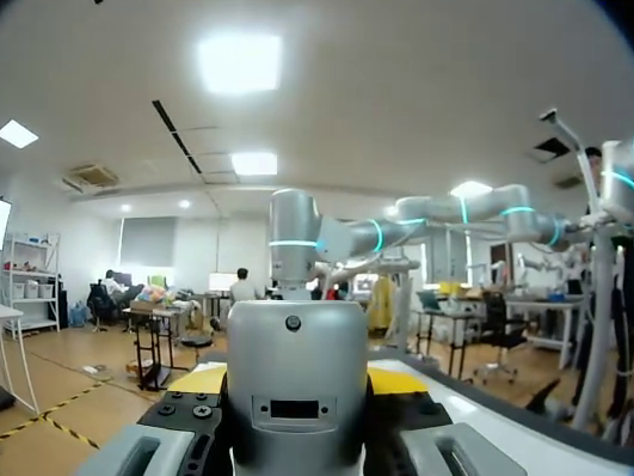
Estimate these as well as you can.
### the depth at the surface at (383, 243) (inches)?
Looks like 29.7 in.

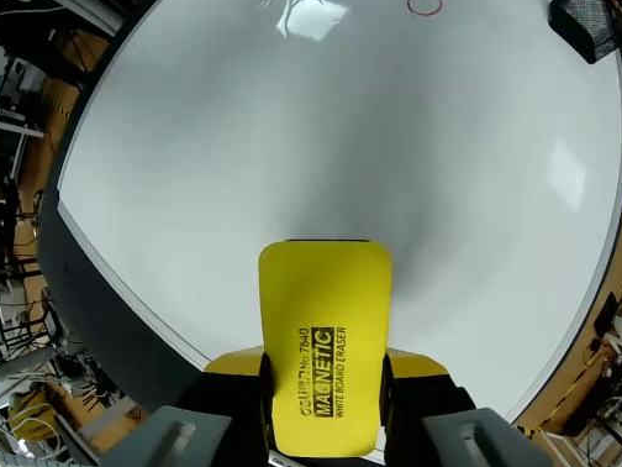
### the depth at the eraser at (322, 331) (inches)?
Looks like 3.3 in.

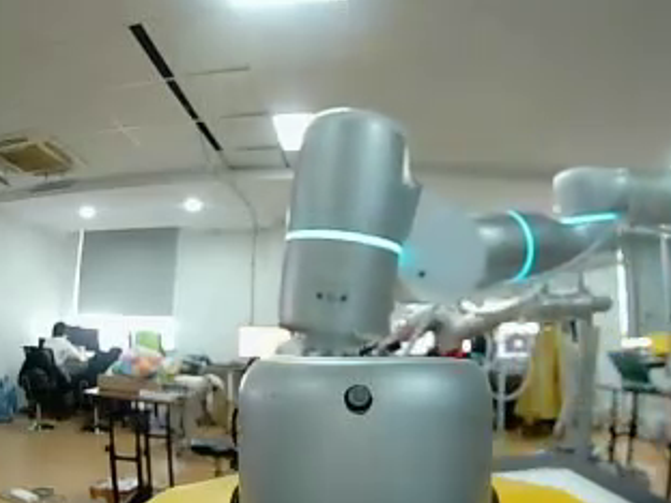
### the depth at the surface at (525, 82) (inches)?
Looks like 105.7 in.

